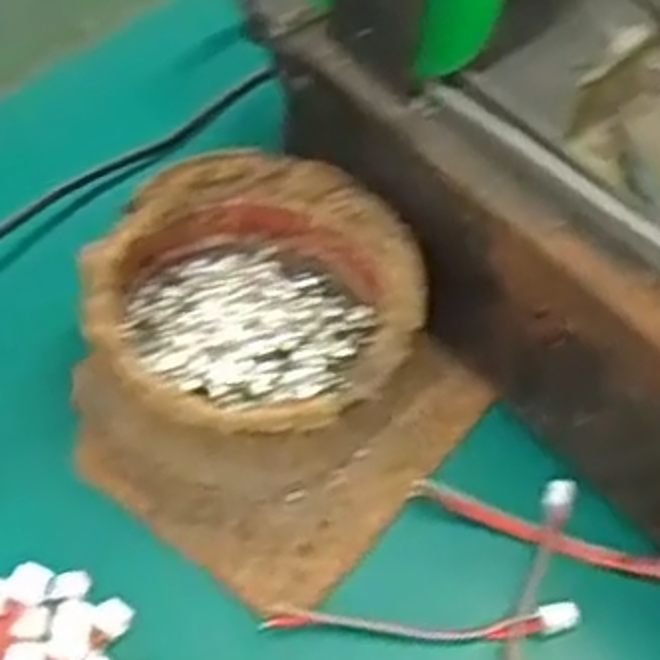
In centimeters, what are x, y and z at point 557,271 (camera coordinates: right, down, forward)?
(5.3, -1.4, 29.0)

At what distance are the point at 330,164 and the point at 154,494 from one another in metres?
0.100

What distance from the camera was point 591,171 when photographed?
294mm

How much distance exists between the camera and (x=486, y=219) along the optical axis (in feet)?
0.976

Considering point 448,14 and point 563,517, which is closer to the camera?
point 448,14

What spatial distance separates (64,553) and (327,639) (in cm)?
7.0

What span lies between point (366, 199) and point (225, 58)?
0.099 meters

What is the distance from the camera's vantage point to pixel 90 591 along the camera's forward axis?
0.302 metres

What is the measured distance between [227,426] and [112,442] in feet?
0.147

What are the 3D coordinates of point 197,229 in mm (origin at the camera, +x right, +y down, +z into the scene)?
(-38, -29, 349)

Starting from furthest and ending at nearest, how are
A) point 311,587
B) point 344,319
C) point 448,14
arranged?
point 344,319
point 311,587
point 448,14

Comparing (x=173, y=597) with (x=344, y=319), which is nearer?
(x=173, y=597)

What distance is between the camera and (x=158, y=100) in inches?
15.39

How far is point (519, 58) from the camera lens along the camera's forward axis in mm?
320

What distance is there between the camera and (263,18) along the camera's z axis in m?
0.348

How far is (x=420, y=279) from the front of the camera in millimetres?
312

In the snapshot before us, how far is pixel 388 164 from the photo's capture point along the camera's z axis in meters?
0.319

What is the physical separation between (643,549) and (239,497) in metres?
0.105

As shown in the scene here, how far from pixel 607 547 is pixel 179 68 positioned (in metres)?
0.198

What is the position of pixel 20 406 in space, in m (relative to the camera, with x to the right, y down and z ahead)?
(-0.085, 0.021, 0.333)

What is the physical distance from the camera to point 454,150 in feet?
0.994

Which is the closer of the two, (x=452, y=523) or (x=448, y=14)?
(x=448, y=14)

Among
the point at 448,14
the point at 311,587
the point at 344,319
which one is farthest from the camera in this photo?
the point at 344,319
